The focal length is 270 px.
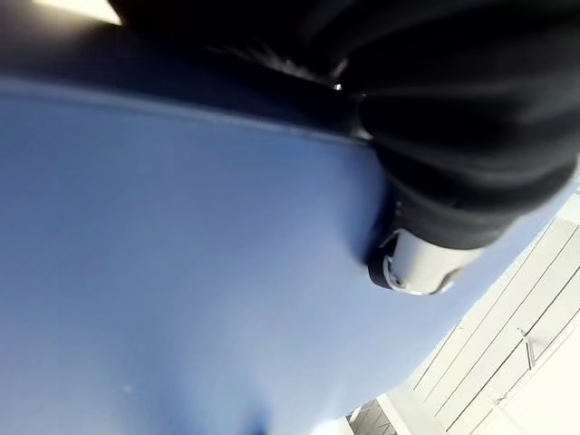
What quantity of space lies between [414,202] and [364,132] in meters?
0.022

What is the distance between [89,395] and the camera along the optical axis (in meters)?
0.082

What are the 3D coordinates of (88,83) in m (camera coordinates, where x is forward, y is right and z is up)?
(0.042, -0.032, 0.022)

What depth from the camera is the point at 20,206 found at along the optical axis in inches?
1.82

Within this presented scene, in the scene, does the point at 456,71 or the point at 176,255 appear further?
the point at 176,255

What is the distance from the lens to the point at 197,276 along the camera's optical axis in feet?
0.233

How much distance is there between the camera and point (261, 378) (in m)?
0.125

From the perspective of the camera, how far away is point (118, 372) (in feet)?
0.266

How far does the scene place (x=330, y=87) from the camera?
64 mm

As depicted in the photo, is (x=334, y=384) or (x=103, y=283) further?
(x=334, y=384)

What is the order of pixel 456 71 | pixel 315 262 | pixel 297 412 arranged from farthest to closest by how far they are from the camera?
pixel 297 412, pixel 315 262, pixel 456 71

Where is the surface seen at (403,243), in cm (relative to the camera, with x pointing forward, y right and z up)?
(8.5, 3.3, -0.5)

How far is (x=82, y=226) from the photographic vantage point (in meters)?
0.052

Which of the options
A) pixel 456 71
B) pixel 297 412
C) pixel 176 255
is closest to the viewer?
pixel 456 71

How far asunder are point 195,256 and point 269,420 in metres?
0.134

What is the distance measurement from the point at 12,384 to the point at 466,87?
0.119 m

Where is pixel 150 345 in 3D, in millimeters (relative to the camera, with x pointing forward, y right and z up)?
(80, -43, -35)

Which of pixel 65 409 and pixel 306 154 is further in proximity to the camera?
pixel 65 409

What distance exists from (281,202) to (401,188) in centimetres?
3.1

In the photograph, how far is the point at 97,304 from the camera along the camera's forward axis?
6.4cm

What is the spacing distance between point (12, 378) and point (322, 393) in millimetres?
152

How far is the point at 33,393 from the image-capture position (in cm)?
7.2

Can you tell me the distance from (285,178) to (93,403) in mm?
93
